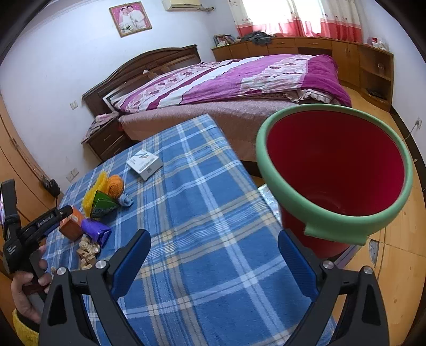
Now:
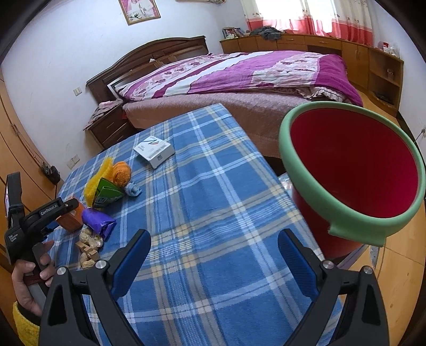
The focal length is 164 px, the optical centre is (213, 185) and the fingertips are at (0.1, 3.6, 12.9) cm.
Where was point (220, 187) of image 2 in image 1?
[201, 195]
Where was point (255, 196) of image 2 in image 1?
[232, 202]
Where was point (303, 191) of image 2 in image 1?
[277, 195]
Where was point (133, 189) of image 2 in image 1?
[125, 200]
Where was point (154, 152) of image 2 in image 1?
[144, 166]
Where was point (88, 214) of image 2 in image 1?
[86, 224]
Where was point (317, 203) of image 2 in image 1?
[291, 206]
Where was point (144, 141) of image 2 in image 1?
[136, 155]
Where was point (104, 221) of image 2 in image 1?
[101, 229]
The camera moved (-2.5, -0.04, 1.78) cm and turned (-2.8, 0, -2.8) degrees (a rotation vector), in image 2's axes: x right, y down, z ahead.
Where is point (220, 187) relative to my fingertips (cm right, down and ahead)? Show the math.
Match in image 1: (201, 195)
Lens distortion: small
Without the rotation = (201, 195) rotated by (2.8, 0, 2.8) degrees = (201, 186)
Parallax in x = 201 − 220 = -19 px
Pixels from centre = 201 − 213 = -12 px
Depth = (focal length × move right − pixels from centre × move ahead) / parallax = (164 × (-2.5) − (-12) × 1.78) / (-19) = (-410 − (-21.36)) / (-19) = -388.64 / (-19) = 20.5 cm
Right of the camera = (x − centre x) × depth / focal length = (220 − 213) × 20.5 / 164 = 0.9 cm
Down from the camera = (y − centre y) × depth / focal length = (187 − 185) × 20.5 / 164 = 0.2 cm
Offset = (right, down, depth) − fingertips = (0.9, 0.2, 20.5) − (0.1, 3.6, 12.9) = (0.8, -3.4, 7.6) cm
Is that point where the fingertips would close? no
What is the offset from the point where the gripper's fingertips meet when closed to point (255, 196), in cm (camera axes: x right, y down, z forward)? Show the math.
Match in image 1: (232, 202)
Lens distortion: small
Without the rotation = (232, 202) rotated by (2.8, 0, 2.8) degrees = (231, 195)
Parallax in x = 231 − 255 = -24 px
Pixels from centre = 231 − 213 = 18 px
Depth = (focal length × move right − pixels from centre × move ahead) / parallax = (164 × (-2.5) − 18 × 1.78) / (-24) = (-410 − 32.04) / (-24) = -442.04 / (-24) = 18.4 cm
Right of the camera = (x − centre x) × depth / focal length = (255 − 213) × 18.4 / 164 = 4.7 cm
Down from the camera = (y − centre y) × depth / focal length = (196 − 185) × 18.4 / 164 = 1.2 cm
Offset = (right, down, depth) − fingertips = (4.7, 1.2, 18.4) − (0.1, 3.6, 12.9) = (4.6, -2.4, 5.5) cm
Is that point where the fingertips would close? no
